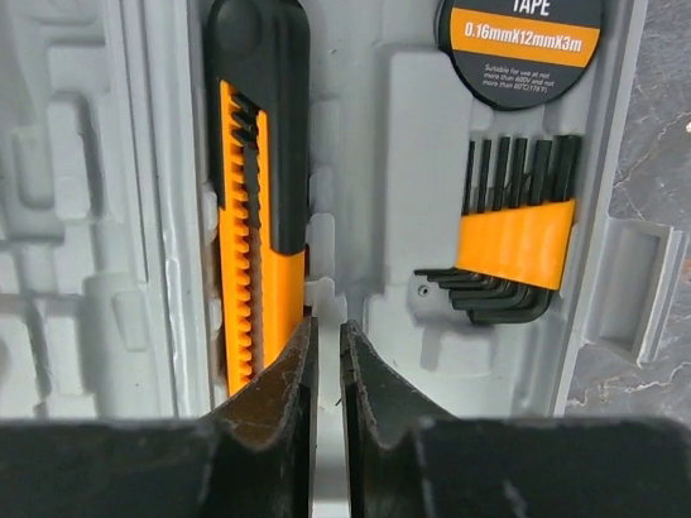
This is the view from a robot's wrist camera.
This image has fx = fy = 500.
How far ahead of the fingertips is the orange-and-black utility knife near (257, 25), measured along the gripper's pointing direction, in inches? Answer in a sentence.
Moving straight along its axis, the tool tip reaches the level of the orange-and-black utility knife near (257, 25) after 1.9 inches.
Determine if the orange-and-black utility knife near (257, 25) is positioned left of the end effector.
Yes.
